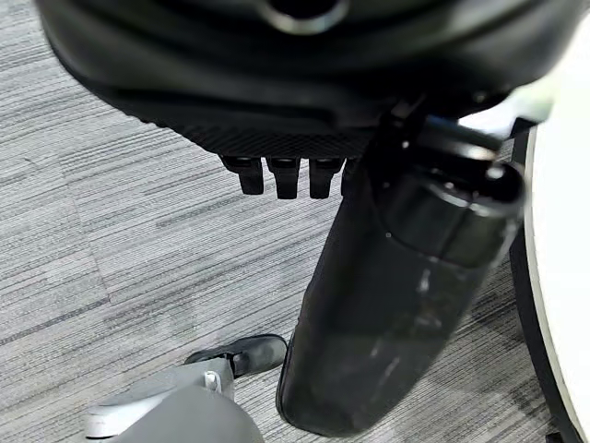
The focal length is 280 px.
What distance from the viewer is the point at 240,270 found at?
0.568m

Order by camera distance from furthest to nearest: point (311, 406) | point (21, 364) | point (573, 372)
point (21, 364) → point (573, 372) → point (311, 406)

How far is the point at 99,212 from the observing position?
1.803ft

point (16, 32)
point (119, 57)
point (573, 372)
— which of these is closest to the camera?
point (119, 57)

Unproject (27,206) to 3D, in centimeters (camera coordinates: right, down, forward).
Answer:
(-54.4, -5.1, 53.3)

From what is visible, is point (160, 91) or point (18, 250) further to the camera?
point (18, 250)

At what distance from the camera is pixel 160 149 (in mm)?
587

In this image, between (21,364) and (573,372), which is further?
(21,364)

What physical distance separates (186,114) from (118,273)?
1.962ft

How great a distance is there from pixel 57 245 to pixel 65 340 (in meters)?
0.176

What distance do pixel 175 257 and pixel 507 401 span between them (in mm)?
766

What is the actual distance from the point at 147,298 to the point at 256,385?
26.8cm

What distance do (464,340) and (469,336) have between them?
1.5cm

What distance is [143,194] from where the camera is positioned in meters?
0.567

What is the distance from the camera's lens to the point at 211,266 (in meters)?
0.562

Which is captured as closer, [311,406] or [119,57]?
[119,57]

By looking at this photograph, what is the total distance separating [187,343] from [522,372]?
0.715 meters

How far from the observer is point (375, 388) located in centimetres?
6.3

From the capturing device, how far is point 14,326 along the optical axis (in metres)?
0.499

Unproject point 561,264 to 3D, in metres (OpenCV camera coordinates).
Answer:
(0.236, 0.030, 0.262)

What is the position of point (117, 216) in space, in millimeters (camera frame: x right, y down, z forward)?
(-380, -32, 553)

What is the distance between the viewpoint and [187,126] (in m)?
0.066

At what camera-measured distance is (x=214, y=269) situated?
0.562 m
